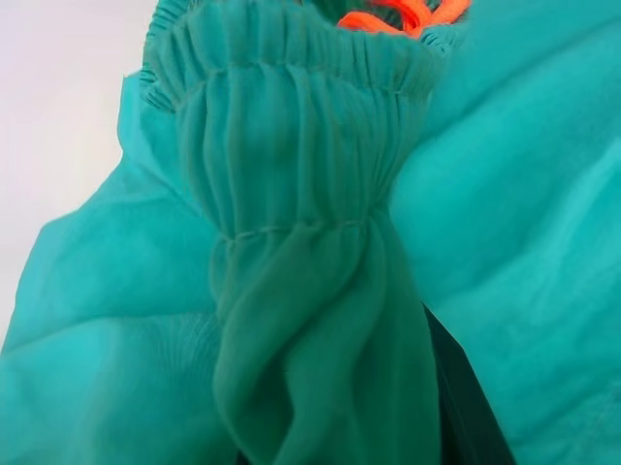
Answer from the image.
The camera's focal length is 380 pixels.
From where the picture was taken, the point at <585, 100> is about 4 inches away.
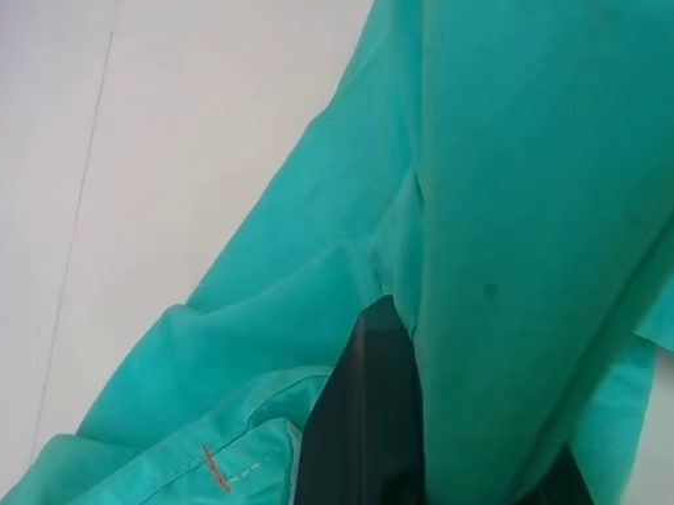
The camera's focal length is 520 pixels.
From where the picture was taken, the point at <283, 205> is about 6 inches away.
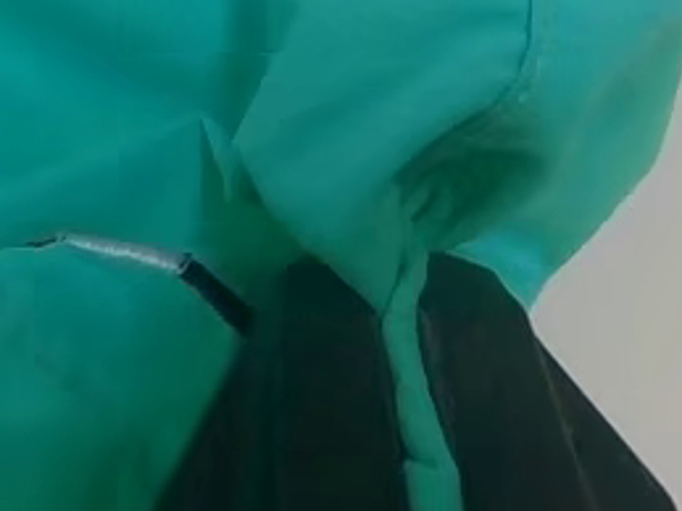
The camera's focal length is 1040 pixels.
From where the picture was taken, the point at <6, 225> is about 4 inches away.
